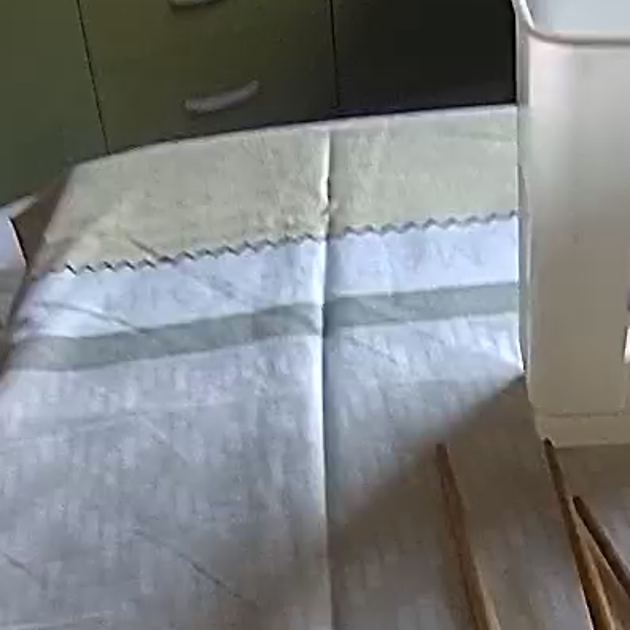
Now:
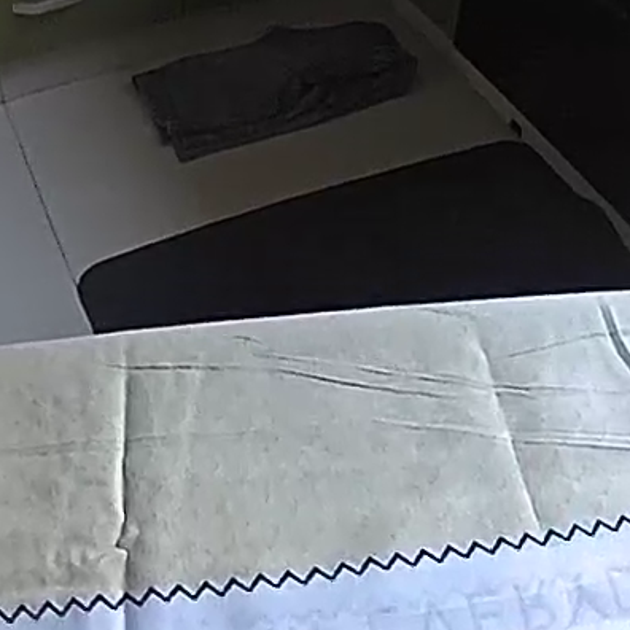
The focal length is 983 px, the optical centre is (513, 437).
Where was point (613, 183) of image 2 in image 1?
out of view
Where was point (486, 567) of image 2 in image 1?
hidden
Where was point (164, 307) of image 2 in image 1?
hidden
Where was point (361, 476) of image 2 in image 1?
[507, 177]
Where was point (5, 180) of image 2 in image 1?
hidden
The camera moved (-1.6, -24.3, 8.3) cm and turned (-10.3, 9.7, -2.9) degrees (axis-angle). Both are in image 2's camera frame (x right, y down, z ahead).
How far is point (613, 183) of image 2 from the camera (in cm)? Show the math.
Match in image 1: out of view, so can't triangulate
Depth by eye ≈ 146.5 cm
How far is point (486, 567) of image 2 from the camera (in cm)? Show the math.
Match in image 1: hidden, so can't triangulate
Depth by eye ≈ 36.9 cm
